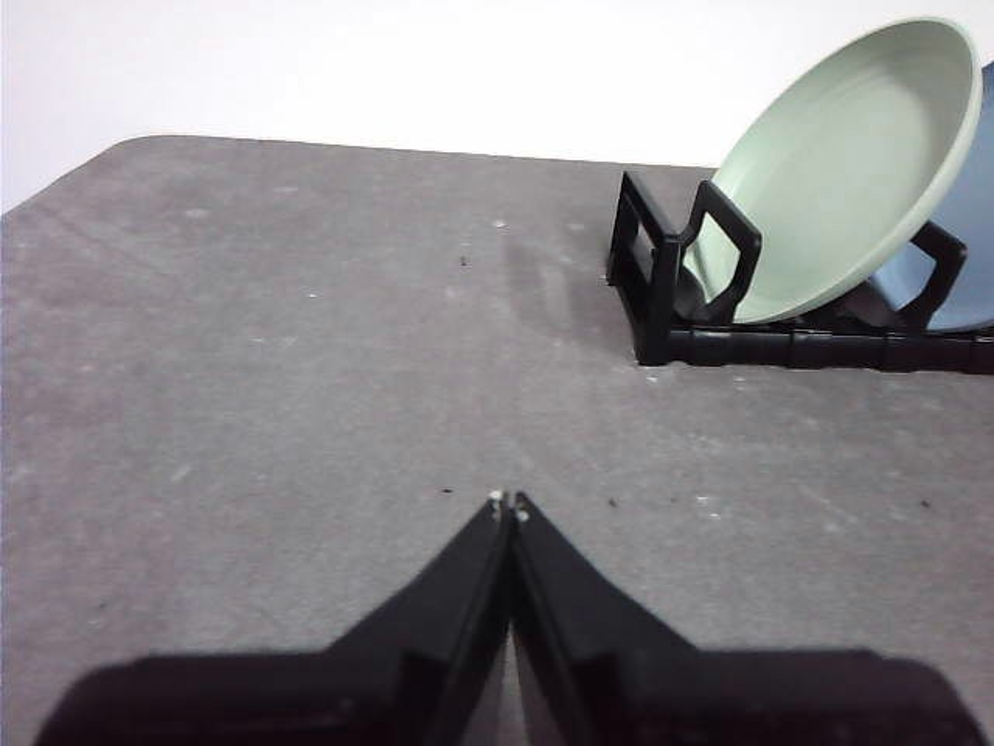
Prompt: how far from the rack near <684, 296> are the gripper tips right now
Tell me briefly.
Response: roughly 32.2 centimeters

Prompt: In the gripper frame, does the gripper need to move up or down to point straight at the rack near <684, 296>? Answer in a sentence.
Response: It's down.

